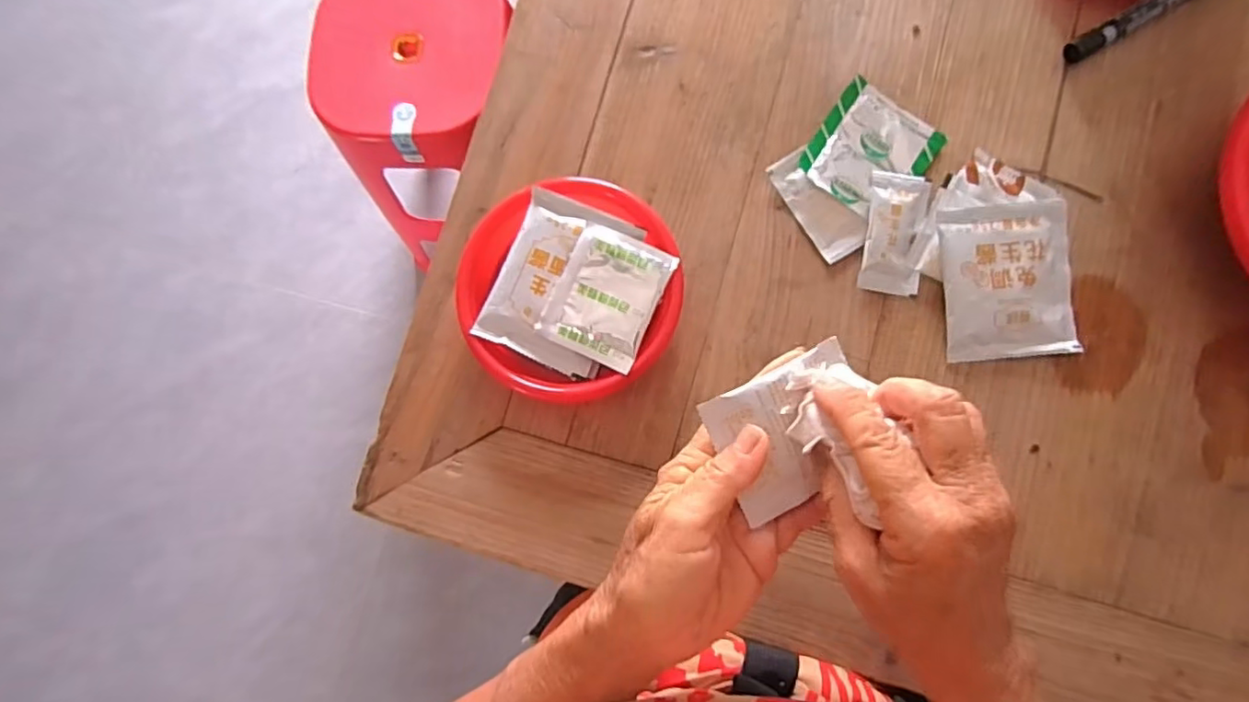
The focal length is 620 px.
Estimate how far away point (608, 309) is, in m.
0.388
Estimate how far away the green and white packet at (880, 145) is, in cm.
40.5
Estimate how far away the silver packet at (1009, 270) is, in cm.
38.3
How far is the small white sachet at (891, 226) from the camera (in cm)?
39.5
